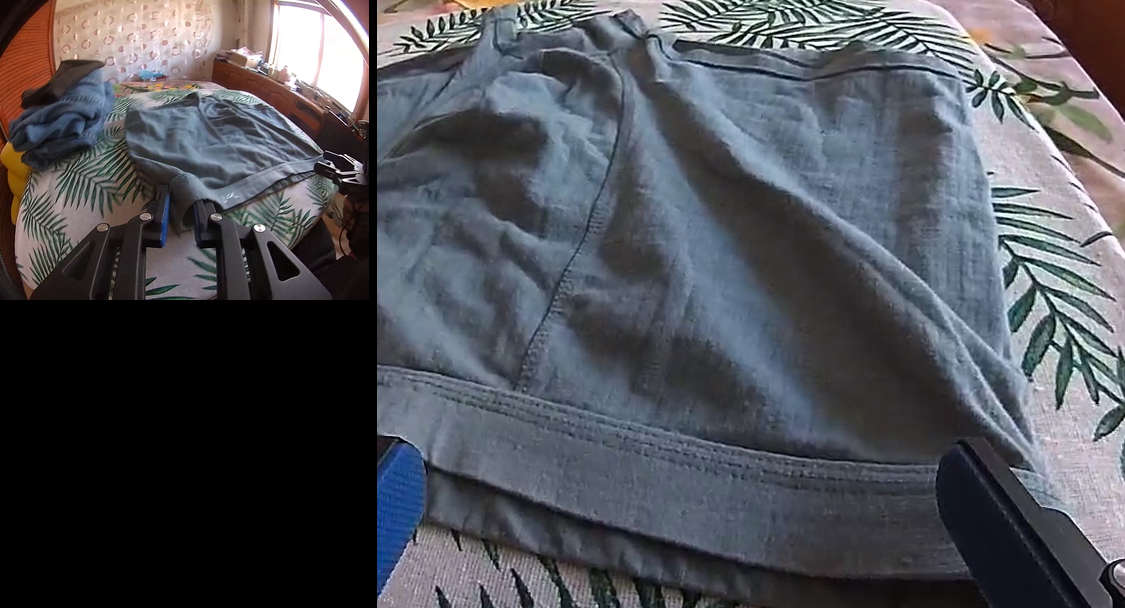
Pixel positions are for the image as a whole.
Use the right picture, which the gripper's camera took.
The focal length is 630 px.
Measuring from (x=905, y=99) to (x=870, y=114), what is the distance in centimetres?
2.0

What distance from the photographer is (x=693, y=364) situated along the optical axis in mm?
171

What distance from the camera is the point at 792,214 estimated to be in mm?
209

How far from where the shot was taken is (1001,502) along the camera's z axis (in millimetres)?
94

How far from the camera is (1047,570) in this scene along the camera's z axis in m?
0.08

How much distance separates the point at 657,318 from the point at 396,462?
9.5cm

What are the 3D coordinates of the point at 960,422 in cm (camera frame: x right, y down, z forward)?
(5.1, 2.9, 14.6)

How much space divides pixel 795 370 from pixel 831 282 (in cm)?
3.1

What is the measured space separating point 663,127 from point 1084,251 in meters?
0.18

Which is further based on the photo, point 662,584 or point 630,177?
point 630,177

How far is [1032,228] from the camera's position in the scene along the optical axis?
0.741ft

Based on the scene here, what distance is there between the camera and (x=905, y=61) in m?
0.30

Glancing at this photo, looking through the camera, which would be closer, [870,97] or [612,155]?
[612,155]

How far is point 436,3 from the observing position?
43.78 inches

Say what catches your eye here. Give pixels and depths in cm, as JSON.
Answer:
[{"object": "pants", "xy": [643, 224], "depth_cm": 21.3}]

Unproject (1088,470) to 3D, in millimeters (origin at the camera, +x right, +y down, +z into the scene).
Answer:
(94, 46, 152)

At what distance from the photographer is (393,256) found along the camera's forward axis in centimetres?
20.3

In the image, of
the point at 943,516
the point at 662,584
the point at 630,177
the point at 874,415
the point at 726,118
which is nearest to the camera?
the point at 943,516
